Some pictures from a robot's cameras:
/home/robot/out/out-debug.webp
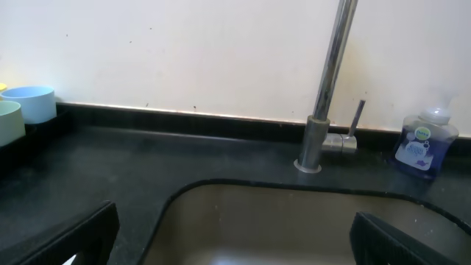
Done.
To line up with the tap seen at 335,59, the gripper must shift right.
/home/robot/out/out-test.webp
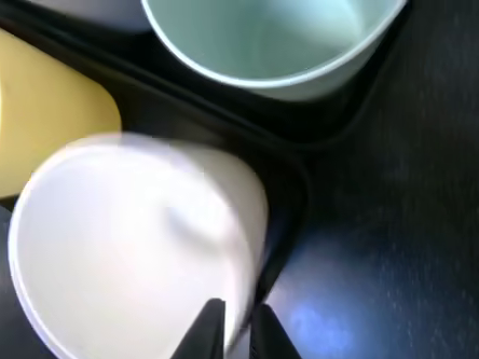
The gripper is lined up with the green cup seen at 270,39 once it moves 1 cm right and 6 cm up.
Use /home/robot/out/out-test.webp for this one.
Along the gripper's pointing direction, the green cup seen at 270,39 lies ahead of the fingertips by 10 cm.
